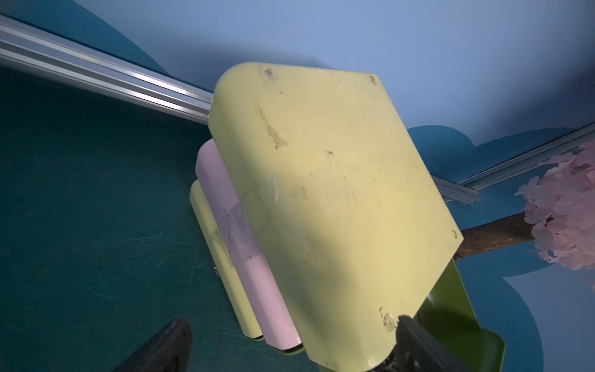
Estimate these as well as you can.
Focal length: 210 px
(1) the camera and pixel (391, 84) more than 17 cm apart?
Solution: yes
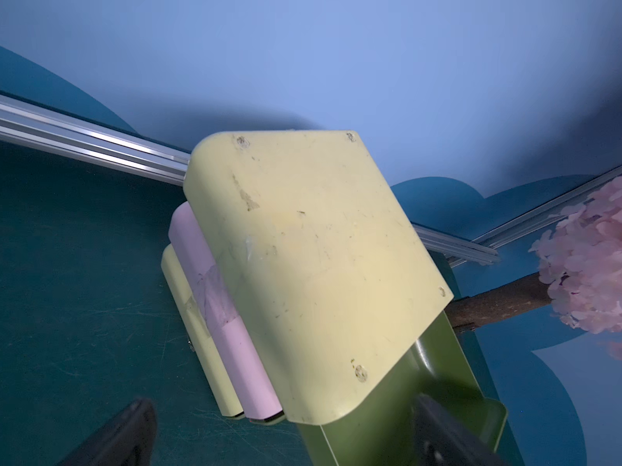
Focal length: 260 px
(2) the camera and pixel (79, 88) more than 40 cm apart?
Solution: no
